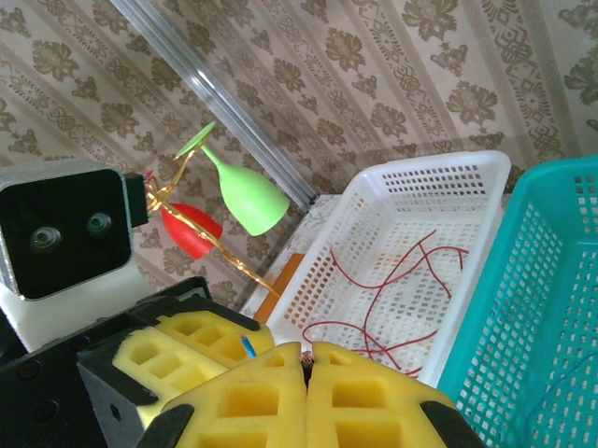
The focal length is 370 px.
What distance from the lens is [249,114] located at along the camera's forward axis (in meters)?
0.814

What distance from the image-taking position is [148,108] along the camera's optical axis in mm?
725

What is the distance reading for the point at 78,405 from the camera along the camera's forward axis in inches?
4.91

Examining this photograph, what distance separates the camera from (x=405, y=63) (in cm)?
49.0

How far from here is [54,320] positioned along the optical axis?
13.6 cm

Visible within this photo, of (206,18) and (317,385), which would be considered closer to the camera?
(317,385)

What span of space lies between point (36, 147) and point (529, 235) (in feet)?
2.484

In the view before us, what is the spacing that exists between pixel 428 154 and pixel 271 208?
0.913ft

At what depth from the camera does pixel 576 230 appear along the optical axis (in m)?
0.425

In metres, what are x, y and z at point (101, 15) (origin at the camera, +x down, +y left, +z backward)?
(-0.384, 0.369, -0.664)

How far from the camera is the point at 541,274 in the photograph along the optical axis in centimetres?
40.4

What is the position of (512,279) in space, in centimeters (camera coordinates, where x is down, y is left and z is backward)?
(5.8, -22.0, -37.8)

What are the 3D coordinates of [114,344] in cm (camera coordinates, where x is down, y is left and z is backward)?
(4.2, 6.4, -12.4)

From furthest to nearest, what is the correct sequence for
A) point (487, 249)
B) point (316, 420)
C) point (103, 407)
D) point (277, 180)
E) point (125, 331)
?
1. point (277, 180)
2. point (487, 249)
3. point (125, 331)
4. point (103, 407)
5. point (316, 420)

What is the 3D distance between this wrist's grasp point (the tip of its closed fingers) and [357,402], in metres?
0.023

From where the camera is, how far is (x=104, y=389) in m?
0.107

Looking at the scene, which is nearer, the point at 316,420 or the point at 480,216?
the point at 316,420

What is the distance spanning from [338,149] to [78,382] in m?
0.667

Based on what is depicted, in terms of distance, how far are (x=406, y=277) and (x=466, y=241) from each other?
0.335 ft

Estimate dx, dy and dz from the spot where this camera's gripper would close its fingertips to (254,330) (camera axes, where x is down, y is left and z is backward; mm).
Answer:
(3, 18, -38)

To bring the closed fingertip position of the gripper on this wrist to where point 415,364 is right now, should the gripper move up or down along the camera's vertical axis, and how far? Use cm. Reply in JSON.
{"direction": "down", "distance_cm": 14.3}

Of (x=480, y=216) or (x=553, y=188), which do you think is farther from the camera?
(x=480, y=216)

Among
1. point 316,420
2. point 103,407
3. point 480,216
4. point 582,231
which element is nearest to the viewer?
point 316,420

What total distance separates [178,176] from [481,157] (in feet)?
1.357

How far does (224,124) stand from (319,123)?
0.784 ft

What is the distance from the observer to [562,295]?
0.406m

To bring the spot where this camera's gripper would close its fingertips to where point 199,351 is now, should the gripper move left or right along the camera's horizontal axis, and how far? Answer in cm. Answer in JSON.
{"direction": "left", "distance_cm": 3.5}
